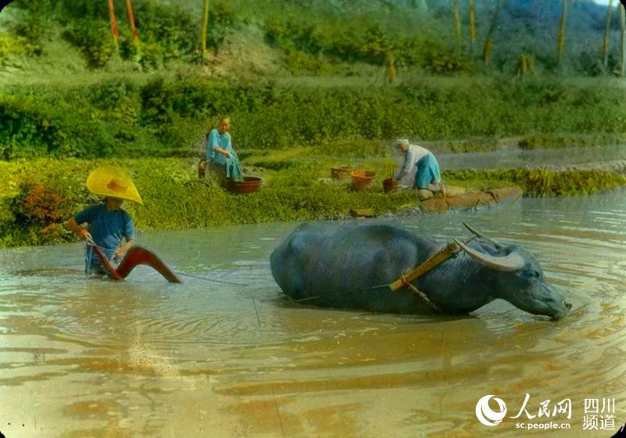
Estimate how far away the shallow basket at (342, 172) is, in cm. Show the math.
Edges: (330, 171), (352, 170)
Actual size ≈ 24.5 cm
Size in pixels = √((352 − 330)² + (171 − 170)²) = 22 px
Focal length ≈ 890 px
Depth = focal length × actual size ÷ size in pixels = 890 × 24.5 ÷ 22 = 991.1 cm
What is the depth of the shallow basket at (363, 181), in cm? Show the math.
Edges: (351, 178), (374, 178)
Actual size ≈ 26.0 cm
Size in pixels = 374 − 351 = 23 px
Depth = focal length × actual size ÷ size in pixels = 890 × 26.0 ÷ 23 = 1006.1 cm
